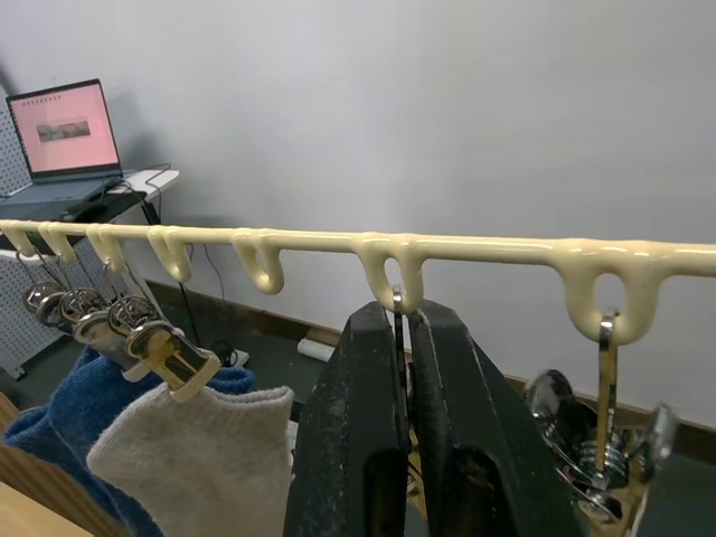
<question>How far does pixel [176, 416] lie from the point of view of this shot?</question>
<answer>I'd say 6.7 in.</answer>
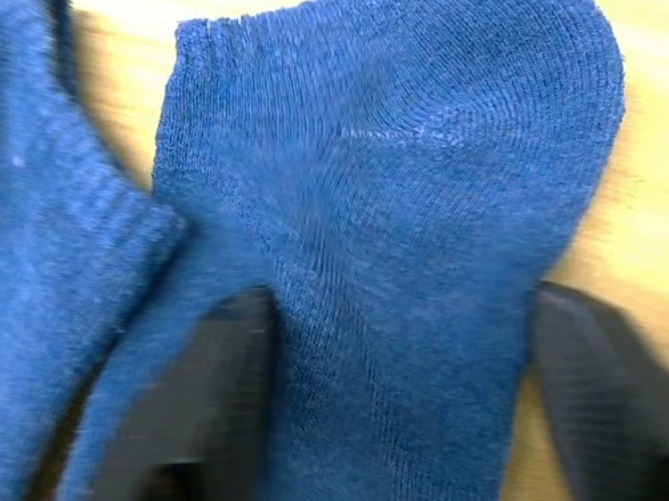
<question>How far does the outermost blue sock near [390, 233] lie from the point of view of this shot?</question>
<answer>I'd say 3.8 in.</answer>
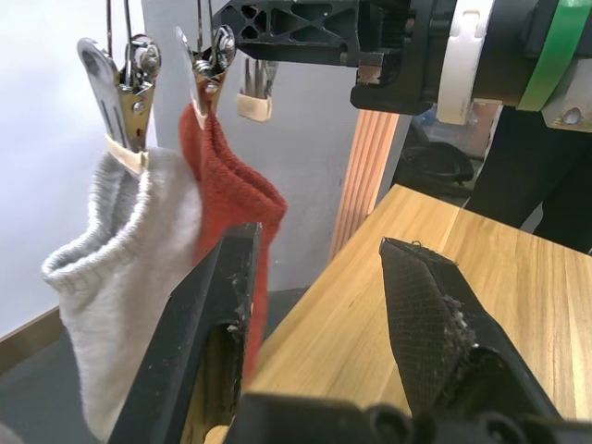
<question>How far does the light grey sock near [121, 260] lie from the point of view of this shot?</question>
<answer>I'd say 5.2 in.</answer>
